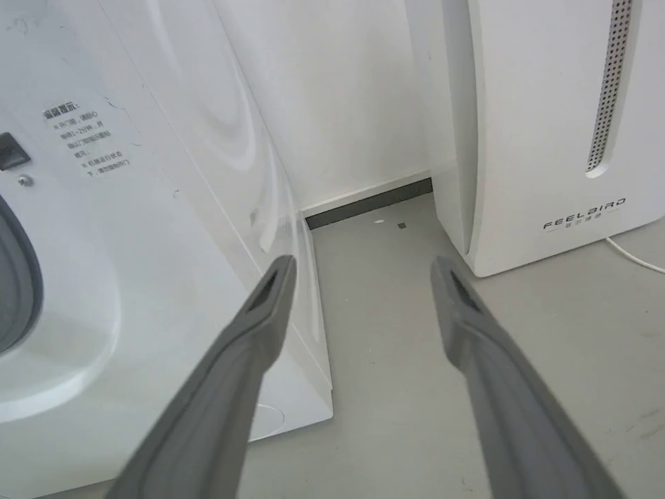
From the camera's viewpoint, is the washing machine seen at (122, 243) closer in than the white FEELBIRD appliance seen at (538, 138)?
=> yes
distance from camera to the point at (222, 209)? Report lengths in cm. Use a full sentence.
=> Seen from the camera, the point at (222, 209) lies at a depth of 32.0 centimetres.
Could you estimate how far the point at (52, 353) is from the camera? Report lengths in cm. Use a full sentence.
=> From the lens, the point at (52, 353) is about 36.6 centimetres away.
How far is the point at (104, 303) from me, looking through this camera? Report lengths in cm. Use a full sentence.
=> In this image, the depth of the point at (104, 303) is roughly 33.0 centimetres.
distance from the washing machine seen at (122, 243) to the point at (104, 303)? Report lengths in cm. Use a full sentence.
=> The straight-line distance between the washing machine seen at (122, 243) and the point at (104, 303) is 9.5 centimetres.
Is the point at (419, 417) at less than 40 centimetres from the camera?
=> no
